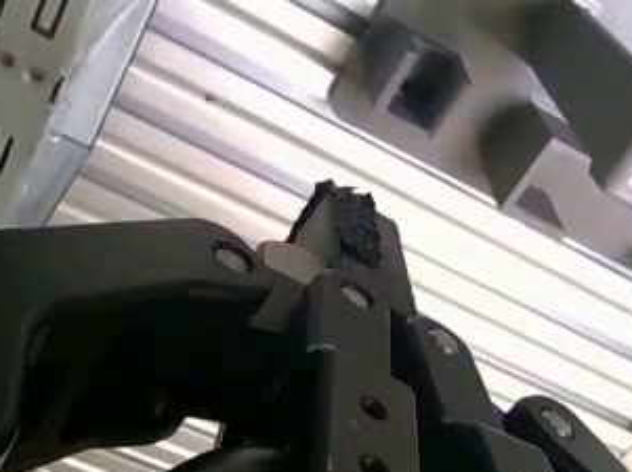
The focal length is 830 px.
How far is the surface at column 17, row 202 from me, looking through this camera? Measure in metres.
0.207
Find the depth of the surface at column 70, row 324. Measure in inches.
3.5
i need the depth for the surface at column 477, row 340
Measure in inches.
17.1
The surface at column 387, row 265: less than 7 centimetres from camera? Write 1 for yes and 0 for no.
0
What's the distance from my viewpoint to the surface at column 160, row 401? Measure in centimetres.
10.6
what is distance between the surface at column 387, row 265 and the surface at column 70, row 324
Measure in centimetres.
6.4
